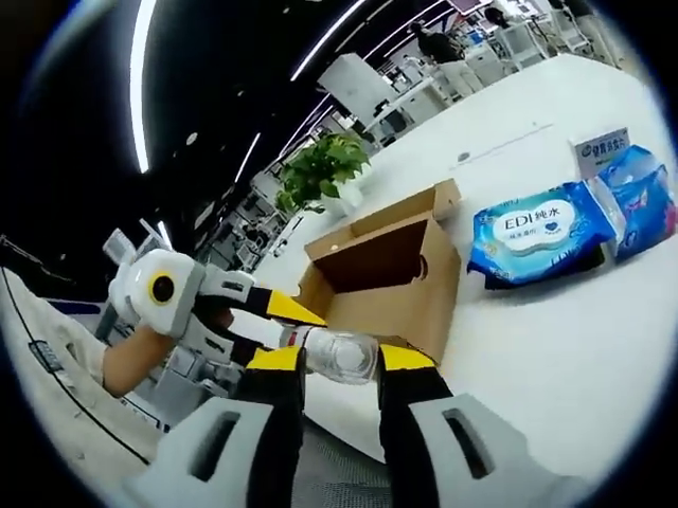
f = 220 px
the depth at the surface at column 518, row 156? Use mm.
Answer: 291 mm
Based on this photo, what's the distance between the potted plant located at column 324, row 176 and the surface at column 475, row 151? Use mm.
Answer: 460 mm
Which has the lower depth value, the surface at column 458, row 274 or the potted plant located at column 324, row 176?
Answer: The surface at column 458, row 274
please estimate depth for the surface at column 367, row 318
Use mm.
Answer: 355 mm
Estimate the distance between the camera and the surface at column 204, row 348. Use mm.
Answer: 158 mm
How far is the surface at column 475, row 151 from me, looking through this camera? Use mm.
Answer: 417 mm
